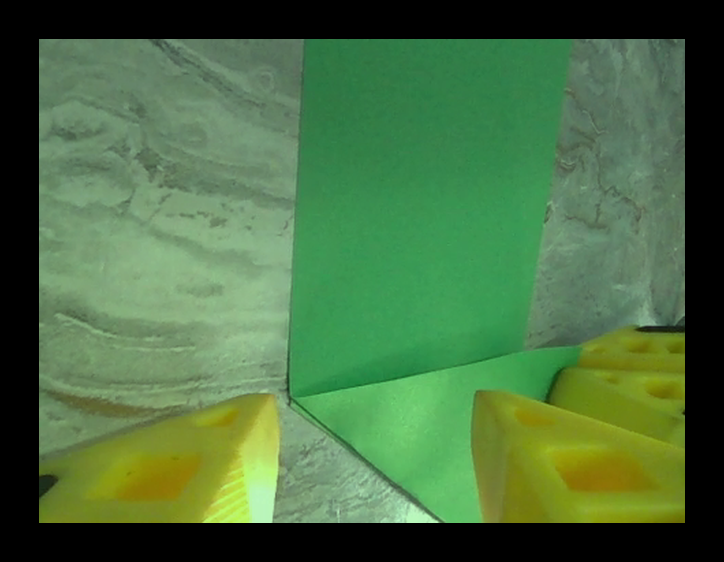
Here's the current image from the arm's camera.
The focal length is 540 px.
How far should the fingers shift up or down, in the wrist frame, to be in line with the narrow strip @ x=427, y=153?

up: 1.2 in

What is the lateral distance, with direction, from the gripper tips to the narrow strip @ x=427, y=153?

right: 0.5 in

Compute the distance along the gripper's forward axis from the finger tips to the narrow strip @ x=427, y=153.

2.2 in

